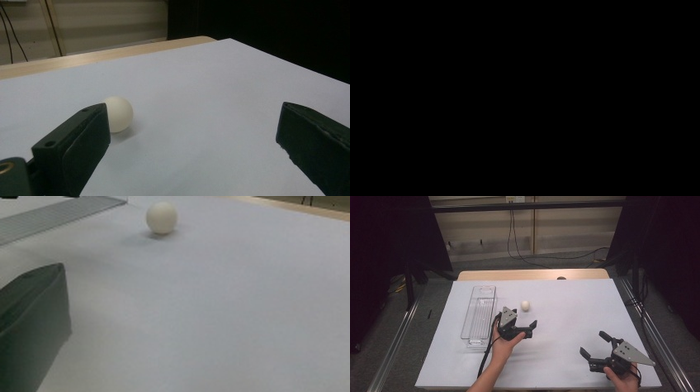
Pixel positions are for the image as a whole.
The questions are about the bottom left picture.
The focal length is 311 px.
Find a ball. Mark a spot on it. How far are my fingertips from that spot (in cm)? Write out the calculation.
Where the fingertips would meet: pixel (212, 272), depth ≈ 11.2 cm
Ball: pixel (161, 216), depth ≈ 37.8 cm
Ahead = object depth - fingertip depth = 37.8 - 11.2 = 26.6 cm
Right of the fingertips ≈ -4.0 cm
Down from the fingertips ≈ -5.2 cm
Distance = √(ahead² + right² + down²) = √(26.6² + (-4.0)² + (-5.2)²) = 27.4 cm
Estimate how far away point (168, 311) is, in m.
0.254
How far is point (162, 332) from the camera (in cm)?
23.1
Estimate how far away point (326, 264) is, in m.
0.315
